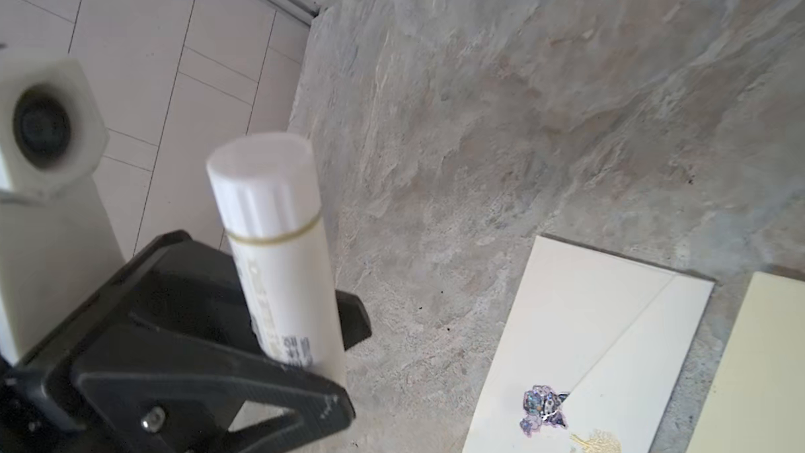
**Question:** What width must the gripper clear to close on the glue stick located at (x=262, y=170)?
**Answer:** 2.3 cm

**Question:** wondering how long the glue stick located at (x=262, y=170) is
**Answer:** 6.0 cm

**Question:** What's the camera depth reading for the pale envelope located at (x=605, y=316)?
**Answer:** 26.7 cm

